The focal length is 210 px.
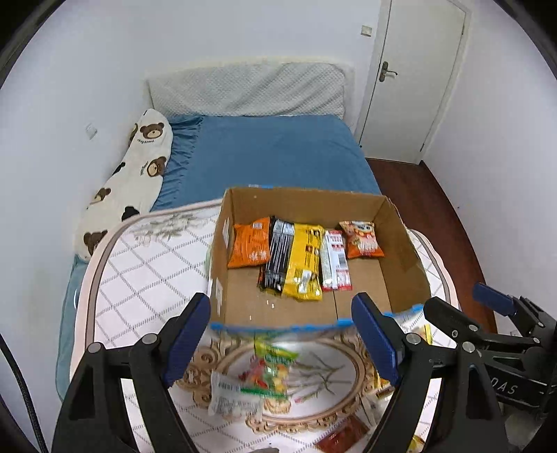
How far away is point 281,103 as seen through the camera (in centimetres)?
133.5

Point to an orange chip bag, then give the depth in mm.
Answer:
(362, 240), 399 mm

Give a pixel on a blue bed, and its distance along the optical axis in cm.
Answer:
(272,153), 111.4 cm

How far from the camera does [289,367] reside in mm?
288

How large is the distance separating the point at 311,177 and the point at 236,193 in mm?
710

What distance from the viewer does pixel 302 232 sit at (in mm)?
412

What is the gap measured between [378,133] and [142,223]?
6.307ft

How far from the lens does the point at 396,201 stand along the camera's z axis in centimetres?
154.8

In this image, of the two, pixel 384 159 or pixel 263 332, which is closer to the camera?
pixel 263 332

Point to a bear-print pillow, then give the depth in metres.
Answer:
[139,174], 0.922 metres

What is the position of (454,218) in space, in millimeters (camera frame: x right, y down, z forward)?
(1667, -161, 1511)

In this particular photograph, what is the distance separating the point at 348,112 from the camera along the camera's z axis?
1.452m

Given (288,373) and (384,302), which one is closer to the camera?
(288,373)

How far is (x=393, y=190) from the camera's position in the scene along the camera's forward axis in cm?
163.0

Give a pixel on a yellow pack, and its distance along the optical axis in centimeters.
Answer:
(304,264), 36.5 centimeters

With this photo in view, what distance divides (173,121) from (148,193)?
722mm

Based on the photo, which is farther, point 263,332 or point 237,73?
point 237,73

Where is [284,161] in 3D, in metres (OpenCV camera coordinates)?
(0.031, -0.388, 1.078)

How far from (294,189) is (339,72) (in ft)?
4.413

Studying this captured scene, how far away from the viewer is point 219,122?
1285 millimetres

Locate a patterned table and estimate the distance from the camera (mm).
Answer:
(146, 272), 338 mm

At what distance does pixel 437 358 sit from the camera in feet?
0.174

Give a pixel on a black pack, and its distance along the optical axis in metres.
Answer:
(278, 258), 0.369 metres
